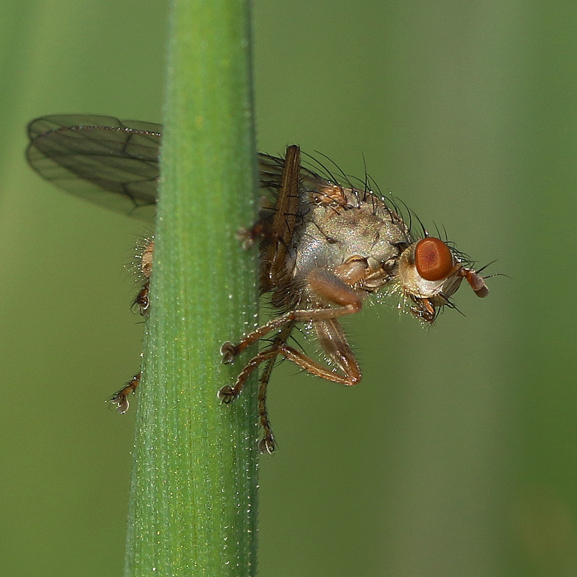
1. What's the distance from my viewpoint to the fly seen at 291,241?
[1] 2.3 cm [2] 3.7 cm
1
